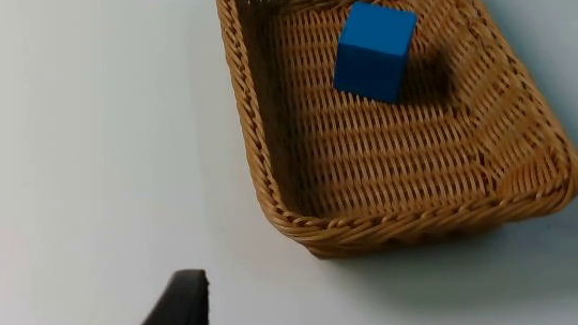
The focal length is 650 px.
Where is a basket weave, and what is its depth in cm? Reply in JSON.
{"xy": [358, 175], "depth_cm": 46.5}
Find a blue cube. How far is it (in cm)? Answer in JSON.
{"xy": [377, 33], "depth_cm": 48.4}
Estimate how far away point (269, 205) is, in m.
0.39
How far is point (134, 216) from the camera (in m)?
0.46
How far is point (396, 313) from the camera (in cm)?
41.1
